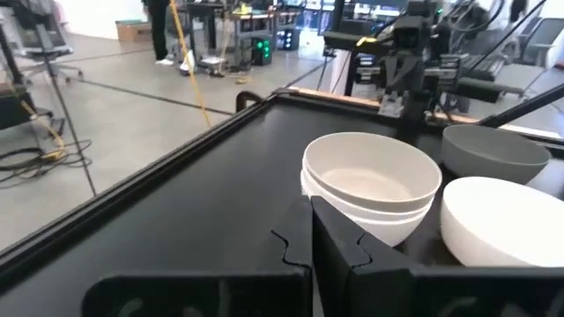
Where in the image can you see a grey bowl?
(489, 151)

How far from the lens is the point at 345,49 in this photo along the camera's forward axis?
125.0 cm

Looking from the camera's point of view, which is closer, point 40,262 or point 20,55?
point 40,262

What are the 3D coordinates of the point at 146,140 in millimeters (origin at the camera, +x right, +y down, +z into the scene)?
(-1207, -182, 2491)

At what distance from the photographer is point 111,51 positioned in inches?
208.05

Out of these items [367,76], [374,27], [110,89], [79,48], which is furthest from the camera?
[79,48]

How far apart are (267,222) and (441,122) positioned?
53.9 cm

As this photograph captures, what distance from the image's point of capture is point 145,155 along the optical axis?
7.427 ft

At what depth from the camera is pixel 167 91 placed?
145.90 inches

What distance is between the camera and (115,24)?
5.510 metres

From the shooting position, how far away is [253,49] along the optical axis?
16.180 feet

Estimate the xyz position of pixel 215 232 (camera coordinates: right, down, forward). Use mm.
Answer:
(-83, 86, 345)

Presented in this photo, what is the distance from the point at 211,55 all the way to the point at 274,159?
4615mm

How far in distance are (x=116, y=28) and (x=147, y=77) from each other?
230.8cm

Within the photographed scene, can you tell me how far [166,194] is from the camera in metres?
0.404

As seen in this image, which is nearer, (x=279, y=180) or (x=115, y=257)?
(x=115, y=257)

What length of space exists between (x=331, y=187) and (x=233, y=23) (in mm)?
4933

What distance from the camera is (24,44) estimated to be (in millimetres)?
2945
